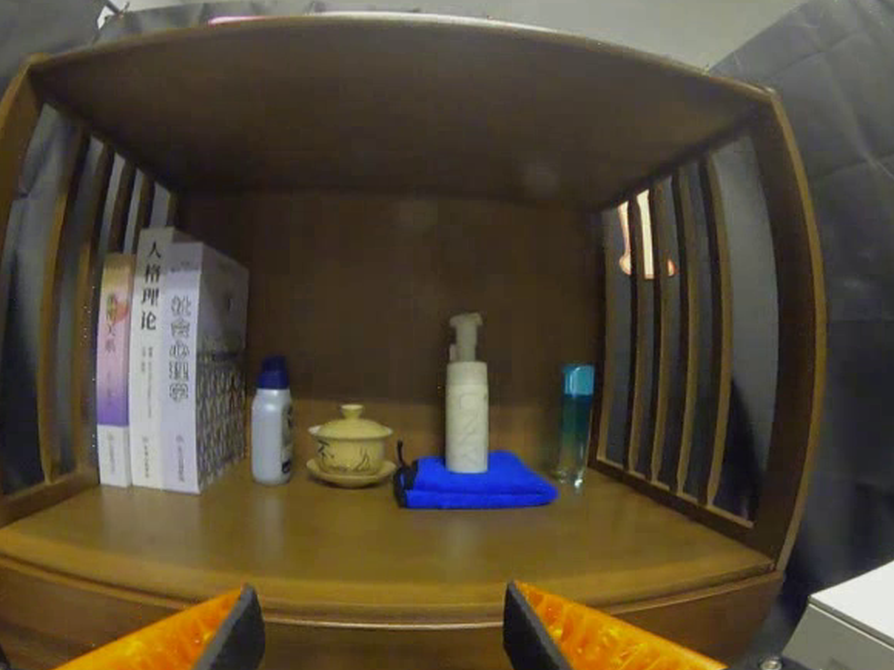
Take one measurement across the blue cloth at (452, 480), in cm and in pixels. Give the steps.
True size ~ 12.9 cm
Edges: (397, 483), (541, 477)
Size in pixels = sqrt((541 - 397)**2 + (483 - 477)**2) = 144 px
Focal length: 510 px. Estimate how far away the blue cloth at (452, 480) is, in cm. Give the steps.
Distance from the camera = focal length * true size / size in pixels = 510 * 12.9 / 144 = 45.7 cm
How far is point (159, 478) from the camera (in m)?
0.42
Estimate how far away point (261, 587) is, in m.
0.26
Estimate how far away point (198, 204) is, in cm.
56.6
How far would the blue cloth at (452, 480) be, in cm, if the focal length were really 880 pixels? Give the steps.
Distance from the camera = focal length * true size / size in pixels = 880 * 12.9 / 144 = 78.8 cm
